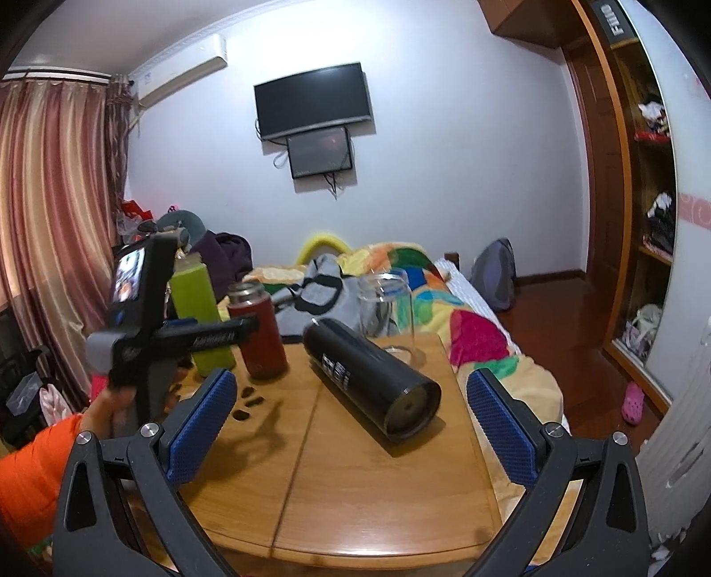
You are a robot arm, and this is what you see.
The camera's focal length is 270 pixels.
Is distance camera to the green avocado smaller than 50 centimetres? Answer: I can't see the green avocado here.
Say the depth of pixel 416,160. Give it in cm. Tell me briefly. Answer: The depth of pixel 416,160 is 163.3 centimetres.
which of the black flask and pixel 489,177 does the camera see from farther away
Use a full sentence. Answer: Ranking the black flask and pixel 489,177 by depth, the farther comes out as pixel 489,177.
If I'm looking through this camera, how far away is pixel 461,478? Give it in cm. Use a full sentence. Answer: The distance between the camera and pixel 461,478 comes out to 17.2 centimetres.
